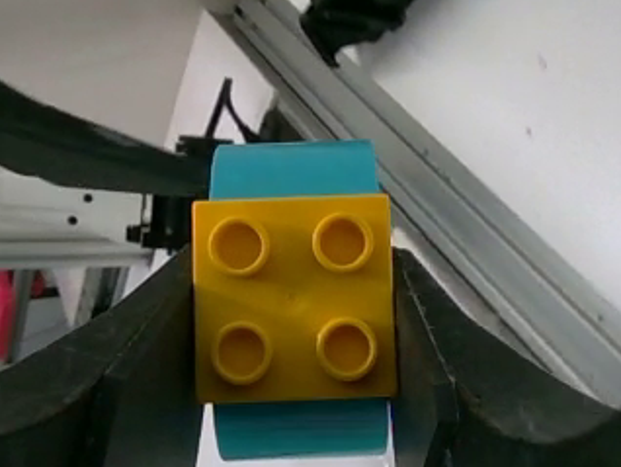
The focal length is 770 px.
Would you say pixel (x=86, y=53) sits under 1 metre away from the camera?
Options: Yes | No
=> Yes
Is pixel (x=344, y=407) less than 0.26 metres out from the lens?
Options: No | Yes
=> Yes
If you measured from the camera, would pixel (x=428, y=296) or pixel (x=256, y=448) be closer?
Options: pixel (x=256, y=448) | pixel (x=428, y=296)
=> pixel (x=428, y=296)
how far away is pixel (x=370, y=127) from the camera in this shot
Options: 0.285 metres | 0.138 metres | 0.591 metres | 0.067 metres
=> 0.591 metres
Let me know the depth of pixel (x=247, y=417).
Options: 0.134 metres | 0.277 metres
=> 0.134 metres
Quick one: depth of pixel (x=61, y=73)?
Options: 3.723 metres | 1.714 metres | 0.789 metres
=> 0.789 metres
